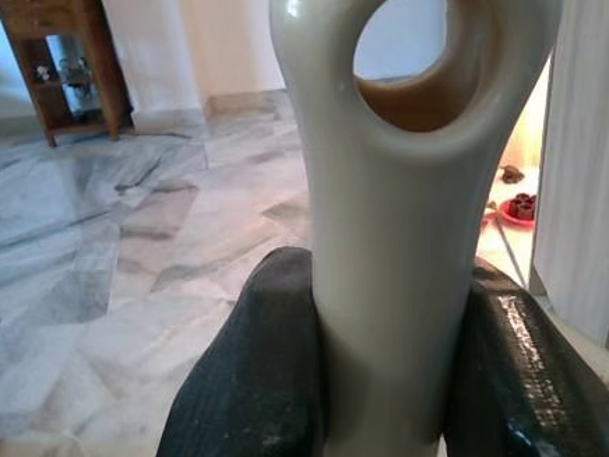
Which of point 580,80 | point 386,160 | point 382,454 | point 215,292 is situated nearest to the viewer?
point 386,160

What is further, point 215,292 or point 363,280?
point 215,292

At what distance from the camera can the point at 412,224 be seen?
0.06m

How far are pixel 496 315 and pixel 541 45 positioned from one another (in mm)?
33

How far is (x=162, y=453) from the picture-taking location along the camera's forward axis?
63 mm

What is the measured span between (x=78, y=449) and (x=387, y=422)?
3.796 feet

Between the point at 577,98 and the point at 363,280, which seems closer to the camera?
the point at 363,280

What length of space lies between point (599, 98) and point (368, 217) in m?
0.92

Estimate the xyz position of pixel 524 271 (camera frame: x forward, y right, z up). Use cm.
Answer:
(135.1, 53.7, -10.5)

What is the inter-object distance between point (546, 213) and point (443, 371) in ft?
3.79

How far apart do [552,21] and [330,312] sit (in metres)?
0.04

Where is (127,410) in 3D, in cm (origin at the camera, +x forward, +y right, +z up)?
(115.1, -35.0, -36.3)

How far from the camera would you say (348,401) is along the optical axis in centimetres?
7.7

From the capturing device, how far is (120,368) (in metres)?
1.26

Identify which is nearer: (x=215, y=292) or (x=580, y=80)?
(x=580, y=80)

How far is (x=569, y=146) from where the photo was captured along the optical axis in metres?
0.97

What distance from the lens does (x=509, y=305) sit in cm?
7.2

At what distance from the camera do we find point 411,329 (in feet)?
0.23

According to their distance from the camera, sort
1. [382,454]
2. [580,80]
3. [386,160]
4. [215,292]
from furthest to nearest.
[215,292]
[580,80]
[382,454]
[386,160]

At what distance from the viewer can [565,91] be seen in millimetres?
985

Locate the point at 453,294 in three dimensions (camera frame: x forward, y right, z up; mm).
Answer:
(68, 18, -8)

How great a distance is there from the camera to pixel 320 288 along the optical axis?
71 millimetres
